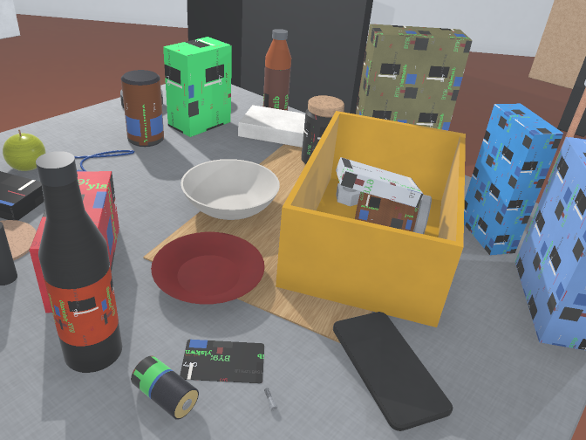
(1) What's the range from the camera to the surface at <497, 200>?
Solution: 28.8 in
(2) Please report the distance between the lens and the can at <143, 107>.
Solution: 35.5 in
(3) What distance is there between the surface at <517, 202> and the can at <143, 107>?
Solution: 24.2 in
(4) is the box at <273, 126> nearer to camera compared to the surface at <295, 292>
Reply YES or NO.
Solution: NO
